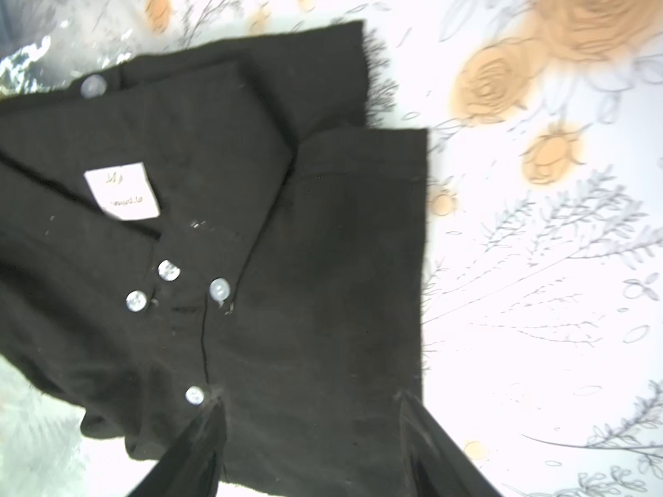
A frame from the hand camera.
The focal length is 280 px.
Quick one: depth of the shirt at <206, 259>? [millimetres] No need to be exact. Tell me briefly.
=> 149 mm from the camera.
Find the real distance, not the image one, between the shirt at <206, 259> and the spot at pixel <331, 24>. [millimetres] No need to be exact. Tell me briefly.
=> roughly 128 mm
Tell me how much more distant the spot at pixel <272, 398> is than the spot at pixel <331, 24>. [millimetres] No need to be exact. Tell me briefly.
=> 24 mm, approximately.
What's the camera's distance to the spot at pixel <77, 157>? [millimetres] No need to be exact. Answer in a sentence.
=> Its depth is about 141 mm.
